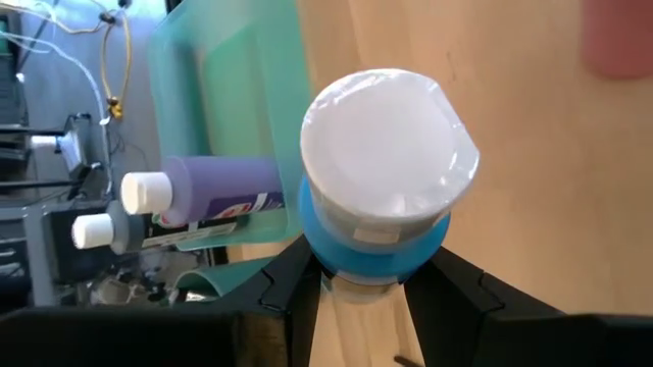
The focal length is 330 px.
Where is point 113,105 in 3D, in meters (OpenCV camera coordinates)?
(-1.645, -0.620, 2.493)

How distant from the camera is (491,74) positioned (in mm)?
229

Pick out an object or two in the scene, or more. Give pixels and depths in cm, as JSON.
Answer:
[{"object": "white cap", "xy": [380, 204], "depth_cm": 4.5}, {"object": "purple bottle", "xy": [204, 191], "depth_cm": 22.8}]

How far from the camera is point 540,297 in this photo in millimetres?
220

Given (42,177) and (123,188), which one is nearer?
(123,188)

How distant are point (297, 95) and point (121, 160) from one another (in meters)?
2.677

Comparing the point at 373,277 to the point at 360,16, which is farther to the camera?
the point at 360,16

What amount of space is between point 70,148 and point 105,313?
135.09 inches

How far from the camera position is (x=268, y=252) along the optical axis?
0.377 m

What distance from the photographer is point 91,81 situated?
8.990 feet

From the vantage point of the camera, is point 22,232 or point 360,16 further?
point 22,232

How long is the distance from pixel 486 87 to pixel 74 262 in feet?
8.871

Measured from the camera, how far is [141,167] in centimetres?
230.6

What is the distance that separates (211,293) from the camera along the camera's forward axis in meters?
0.280

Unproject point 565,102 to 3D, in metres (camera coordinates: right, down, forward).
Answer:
(0.148, -0.053, 0.205)

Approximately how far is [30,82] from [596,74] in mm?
5091

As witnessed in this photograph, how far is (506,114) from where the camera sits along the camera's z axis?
0.225 metres

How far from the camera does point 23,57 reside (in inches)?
148.16
